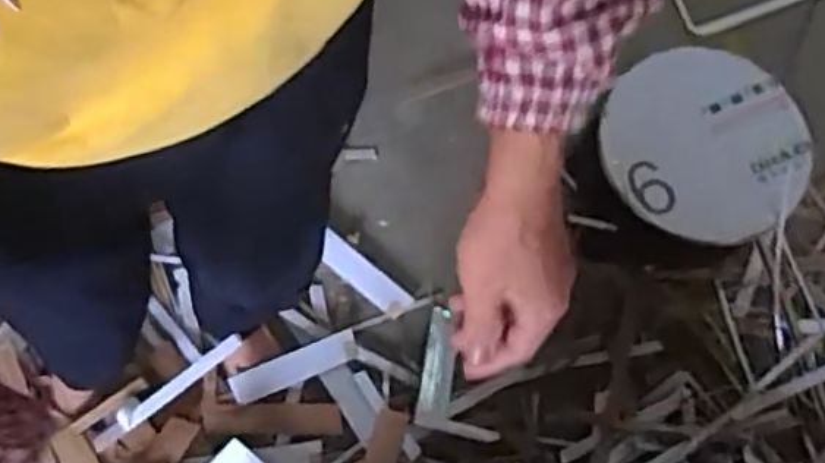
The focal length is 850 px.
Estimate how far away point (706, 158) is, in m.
1.040
